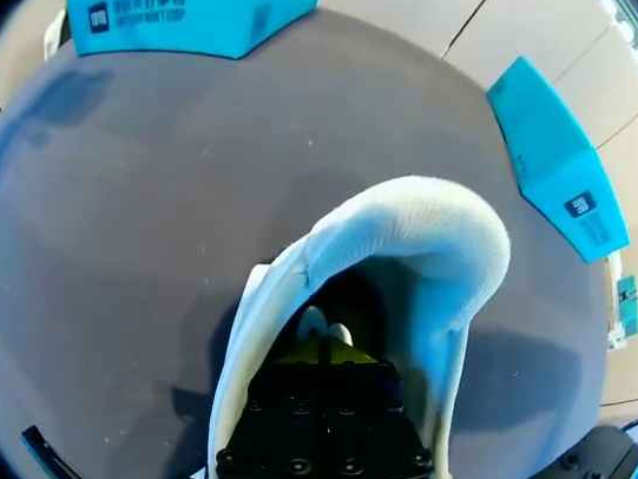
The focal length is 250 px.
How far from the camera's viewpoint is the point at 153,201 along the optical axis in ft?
0.470

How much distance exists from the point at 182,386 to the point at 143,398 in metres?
0.031

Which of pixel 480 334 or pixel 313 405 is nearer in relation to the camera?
pixel 313 405

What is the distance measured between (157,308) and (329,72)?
0.283 m

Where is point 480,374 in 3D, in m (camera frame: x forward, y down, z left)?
(0.157, 0.116, -0.139)

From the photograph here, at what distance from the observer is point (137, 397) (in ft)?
0.320

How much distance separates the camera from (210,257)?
14.2 centimetres

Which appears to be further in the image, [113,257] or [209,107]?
[209,107]

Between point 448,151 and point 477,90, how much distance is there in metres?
0.316

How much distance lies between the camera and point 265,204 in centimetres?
16.3

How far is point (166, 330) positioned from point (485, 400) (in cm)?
25.6

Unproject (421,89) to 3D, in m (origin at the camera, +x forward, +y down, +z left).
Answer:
(0.284, -0.215, -0.144)

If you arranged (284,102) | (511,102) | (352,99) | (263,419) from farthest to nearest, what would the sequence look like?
(511,102), (352,99), (284,102), (263,419)

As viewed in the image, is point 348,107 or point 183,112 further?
point 348,107

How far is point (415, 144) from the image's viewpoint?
0.228 metres

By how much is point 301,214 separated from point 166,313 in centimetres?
10.9

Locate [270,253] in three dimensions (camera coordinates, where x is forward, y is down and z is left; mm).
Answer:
(152, 8, 30)

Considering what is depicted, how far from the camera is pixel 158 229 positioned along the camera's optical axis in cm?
13.8

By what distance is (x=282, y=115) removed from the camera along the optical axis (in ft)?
0.643

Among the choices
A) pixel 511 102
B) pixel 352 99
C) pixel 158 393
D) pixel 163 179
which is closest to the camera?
pixel 158 393

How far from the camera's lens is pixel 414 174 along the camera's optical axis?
0.211 meters

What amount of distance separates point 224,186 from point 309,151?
0.236 ft

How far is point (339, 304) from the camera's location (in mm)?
130
